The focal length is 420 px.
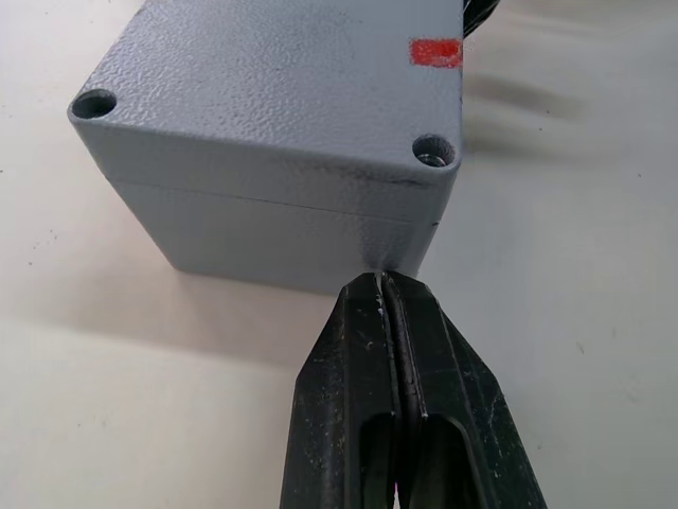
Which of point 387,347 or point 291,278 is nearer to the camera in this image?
point 387,347

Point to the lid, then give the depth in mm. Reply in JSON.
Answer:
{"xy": [285, 90], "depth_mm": 77}

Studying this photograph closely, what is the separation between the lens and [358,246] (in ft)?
0.291

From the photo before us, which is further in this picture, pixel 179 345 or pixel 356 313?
pixel 179 345

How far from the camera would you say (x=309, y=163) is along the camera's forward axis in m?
0.071

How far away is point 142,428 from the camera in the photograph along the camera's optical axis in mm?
101

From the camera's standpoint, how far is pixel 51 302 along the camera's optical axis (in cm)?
11.6

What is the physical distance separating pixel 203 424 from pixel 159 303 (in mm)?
36

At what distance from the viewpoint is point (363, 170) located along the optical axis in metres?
0.069

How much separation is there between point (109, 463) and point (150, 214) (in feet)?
0.195

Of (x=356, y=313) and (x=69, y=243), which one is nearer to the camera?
(x=356, y=313)

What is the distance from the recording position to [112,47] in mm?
80

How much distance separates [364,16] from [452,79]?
0.027 meters

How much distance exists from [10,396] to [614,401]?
0.156 metres

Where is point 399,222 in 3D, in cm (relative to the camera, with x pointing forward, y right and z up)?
(7.9, 1.2, 0.6)

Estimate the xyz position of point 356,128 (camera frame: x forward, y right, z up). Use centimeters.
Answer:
(7.2, 0.3, 2.1)

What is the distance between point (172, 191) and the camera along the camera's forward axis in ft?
0.274

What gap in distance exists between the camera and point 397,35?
0.088m
